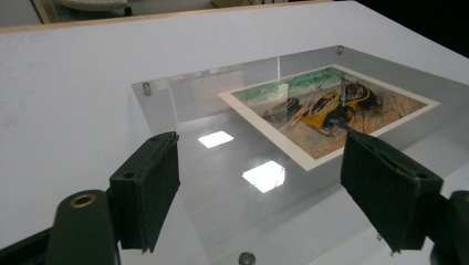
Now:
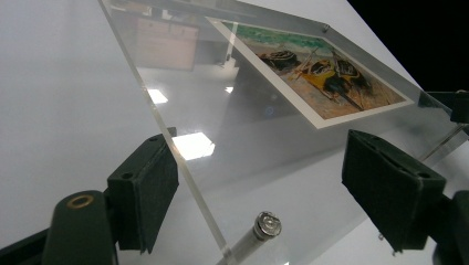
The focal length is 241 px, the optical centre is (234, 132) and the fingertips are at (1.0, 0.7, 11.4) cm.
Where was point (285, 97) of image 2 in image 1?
[280, 149]
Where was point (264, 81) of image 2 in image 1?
[263, 138]
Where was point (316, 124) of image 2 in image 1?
[307, 166]
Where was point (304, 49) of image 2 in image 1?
[309, 88]
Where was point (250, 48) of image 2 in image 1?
[254, 109]
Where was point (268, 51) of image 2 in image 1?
[270, 106]
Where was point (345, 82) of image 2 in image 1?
[349, 109]
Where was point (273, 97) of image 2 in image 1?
[269, 151]
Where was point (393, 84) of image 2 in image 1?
[413, 89]
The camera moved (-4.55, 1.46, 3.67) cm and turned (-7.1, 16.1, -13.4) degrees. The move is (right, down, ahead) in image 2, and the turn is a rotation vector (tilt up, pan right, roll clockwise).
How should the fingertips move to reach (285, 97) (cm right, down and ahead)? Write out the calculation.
In image 1: (280, 149)
Lens distortion: small
Without the rotation = (280, 149) rotated by (7.1, -16.1, 13.4) degrees = (211, 121)
Shift in x = 211 - 285 = -74 px
Pixels from centre = 211 - 234 = -23 px
Depth = (focal length · move right - pixels from centre · move ahead) / shift = (241 · (-4.55) - (-23) · 3.67) / (-74) = (-1096.55 - (-84.41)) / (-74) = -1012.14 / (-74) = 13.7 cm
Right of the camera = (x - centre x) · depth / focal length = (285 - 234) · 13.7 / 241 = 2.9 cm
Down from the camera = (y - centre y) · depth / focal length = (97 - 132) · 13.7 / 241 = -2.0 cm
Offset = (right, down, depth) - fingertips = (2.9, -2.0, 13.7) - (1.0, 0.7, 11.4) = (1.9, -2.7, 2.3) cm
Between the fingers? no
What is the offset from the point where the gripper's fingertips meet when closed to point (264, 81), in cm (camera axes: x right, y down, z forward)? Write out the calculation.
In image 1: (263, 138)
Lens distortion: small
Without the rotation = (263, 138) rotated by (7.1, -16.1, 13.4) degrees = (197, 107)
Shift in x = 197 - 264 = -67 px
Pixels from centre = 197 - 234 = -37 px
Depth = (focal length · move right - pixels from centre · move ahead) / shift = (241 · (-4.55) - (-37) · 3.67) / (-67) = (-1096.55 - (-135.79)) / (-67) = -960.76 / (-67) = 14.3 cm
Right of the camera = (x - centre x) · depth / focal length = (264 - 234) · 14.3 / 241 = 1.8 cm
Down from the camera = (y - centre y) · depth / focal length = (81 - 132) · 14.3 / 241 = -3.0 cm
Offset = (right, down, depth) - fingertips = (1.8, -3.0, 14.3) - (1.0, 0.7, 11.4) = (0.8, -3.7, 2.9) cm
Between the fingers? no
